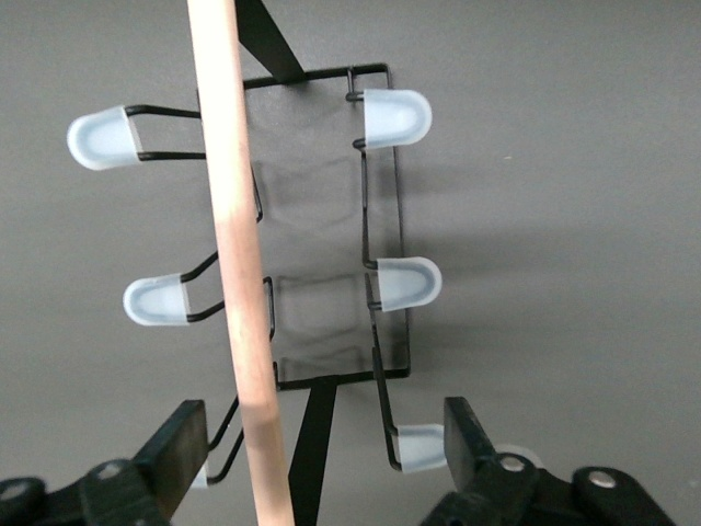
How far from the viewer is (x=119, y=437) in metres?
0.355

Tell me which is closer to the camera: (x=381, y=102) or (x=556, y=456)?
(x=381, y=102)

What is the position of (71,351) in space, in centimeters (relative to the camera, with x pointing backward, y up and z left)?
(-33.9, -6.7, 22.7)

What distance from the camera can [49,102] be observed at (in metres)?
0.299

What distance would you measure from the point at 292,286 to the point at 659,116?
289mm

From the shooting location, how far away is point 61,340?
33.7cm

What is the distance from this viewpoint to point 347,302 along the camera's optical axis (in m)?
0.327

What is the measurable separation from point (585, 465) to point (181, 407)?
350 millimetres

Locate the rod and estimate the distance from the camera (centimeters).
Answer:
[236, 219], 13.5 centimeters

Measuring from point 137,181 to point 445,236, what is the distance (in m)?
0.230

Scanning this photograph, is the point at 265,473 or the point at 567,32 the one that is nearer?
the point at 265,473

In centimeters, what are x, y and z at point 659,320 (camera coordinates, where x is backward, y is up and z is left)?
(-32.5, -4.1, -23.7)

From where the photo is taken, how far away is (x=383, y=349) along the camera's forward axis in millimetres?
334

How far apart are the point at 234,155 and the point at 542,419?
32.7cm

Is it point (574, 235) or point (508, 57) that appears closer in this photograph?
point (508, 57)

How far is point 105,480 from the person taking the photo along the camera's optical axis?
0.102 m

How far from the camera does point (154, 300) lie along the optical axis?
16.3cm

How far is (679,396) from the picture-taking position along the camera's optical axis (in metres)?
0.338
